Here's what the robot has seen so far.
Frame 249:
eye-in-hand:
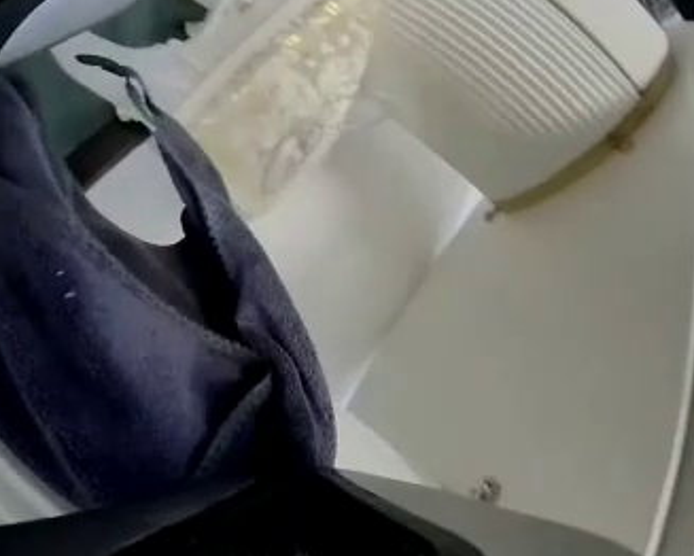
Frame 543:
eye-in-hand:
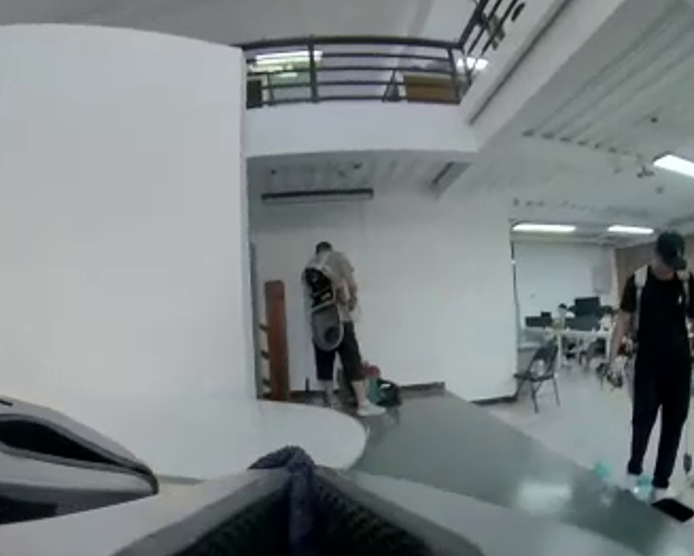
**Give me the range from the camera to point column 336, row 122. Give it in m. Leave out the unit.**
2.733

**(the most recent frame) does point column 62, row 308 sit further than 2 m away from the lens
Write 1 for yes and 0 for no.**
0

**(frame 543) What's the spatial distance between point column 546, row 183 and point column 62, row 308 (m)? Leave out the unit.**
5.297

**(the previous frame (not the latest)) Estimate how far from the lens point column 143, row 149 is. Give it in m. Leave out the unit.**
0.557

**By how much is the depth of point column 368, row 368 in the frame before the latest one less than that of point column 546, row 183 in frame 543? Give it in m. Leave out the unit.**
3.653

